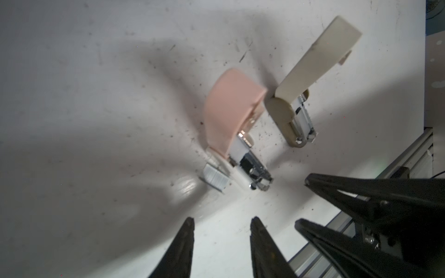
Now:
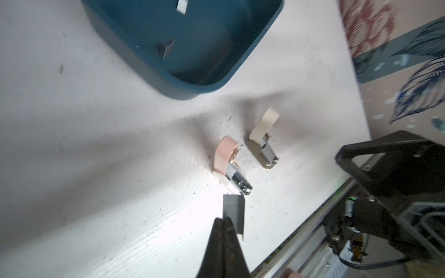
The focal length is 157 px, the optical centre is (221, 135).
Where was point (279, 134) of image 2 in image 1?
[317, 95]
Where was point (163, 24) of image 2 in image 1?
out of view
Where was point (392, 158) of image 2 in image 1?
moved
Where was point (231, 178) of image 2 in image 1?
[238, 162]
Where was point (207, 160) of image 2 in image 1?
[197, 128]
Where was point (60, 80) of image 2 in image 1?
out of view
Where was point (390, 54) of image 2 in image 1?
out of view
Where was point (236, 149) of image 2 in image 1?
[259, 106]
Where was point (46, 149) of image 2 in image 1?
out of view
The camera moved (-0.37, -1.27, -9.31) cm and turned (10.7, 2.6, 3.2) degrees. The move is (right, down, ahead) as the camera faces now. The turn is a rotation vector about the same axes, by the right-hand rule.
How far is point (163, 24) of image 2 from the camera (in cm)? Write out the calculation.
In image 1: out of view, so can't triangulate
Depth by eye ≈ 19.6 cm
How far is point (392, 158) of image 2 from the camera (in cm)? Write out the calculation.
In image 1: it moved, so can't triangulate
Depth by eye ≈ 14.9 cm
